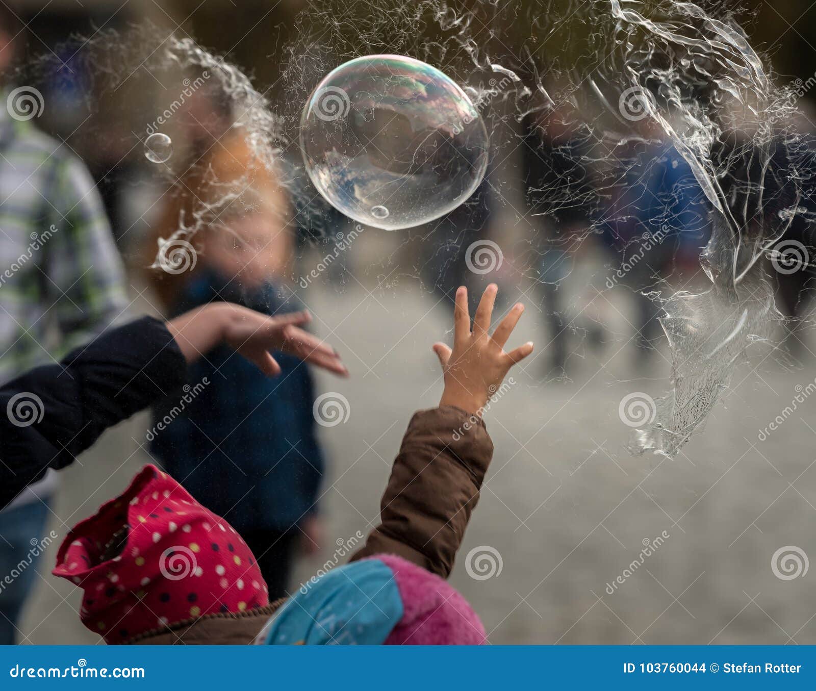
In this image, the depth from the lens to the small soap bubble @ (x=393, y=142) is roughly 159.3 cm.
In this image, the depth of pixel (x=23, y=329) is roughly 162.0 cm.
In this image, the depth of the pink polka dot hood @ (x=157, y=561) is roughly 128.7 cm.
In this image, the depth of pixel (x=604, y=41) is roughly 168.6 cm.
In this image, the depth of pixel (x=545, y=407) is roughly 178.0 cm.
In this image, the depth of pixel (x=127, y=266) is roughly 174.3 cm.
